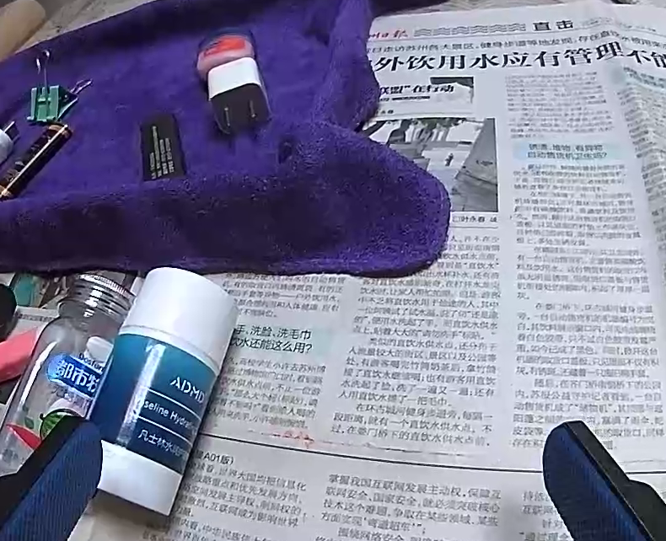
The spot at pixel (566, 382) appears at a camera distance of 5.8 in.
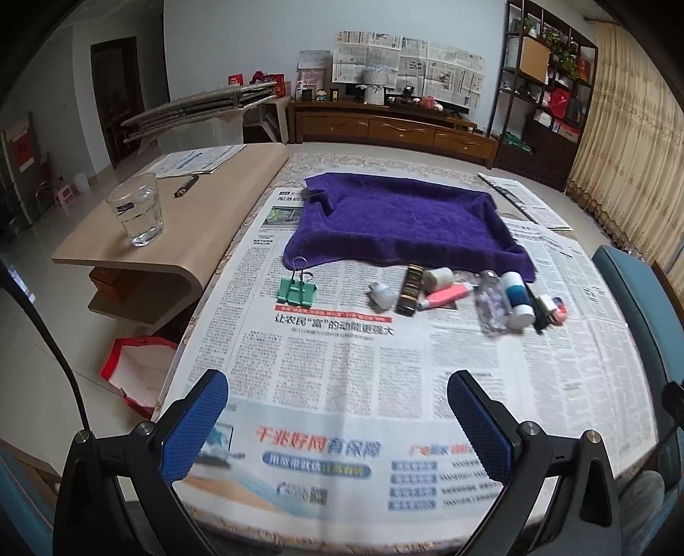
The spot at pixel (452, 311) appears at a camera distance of 11.9 in.
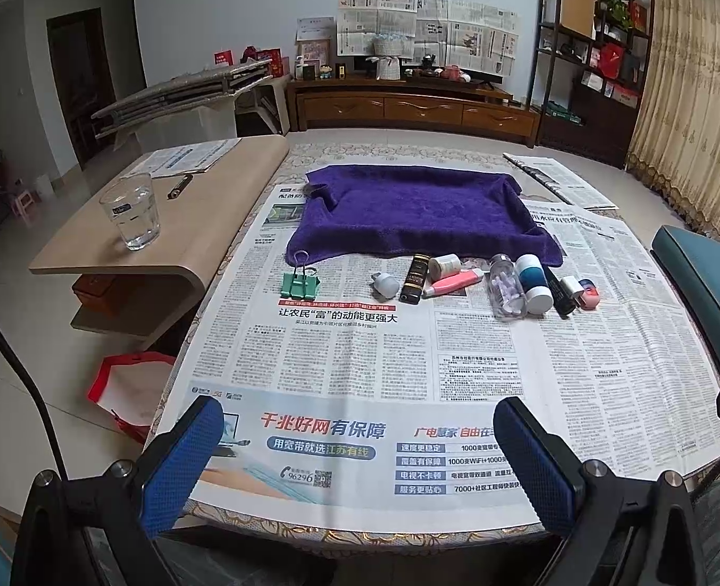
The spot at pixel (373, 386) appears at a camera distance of 11.5 in.
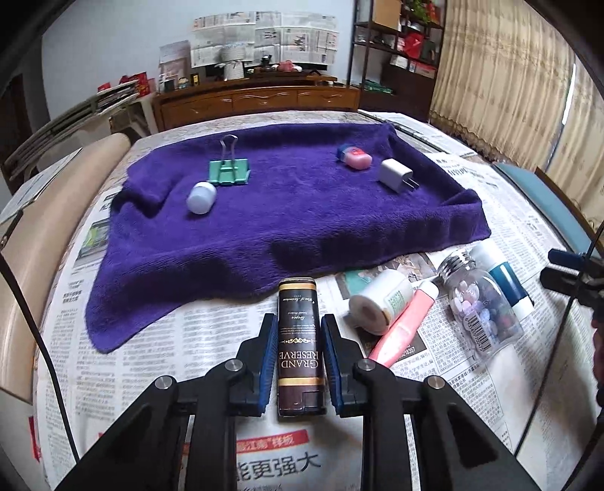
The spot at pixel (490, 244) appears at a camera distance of 5.6 in.
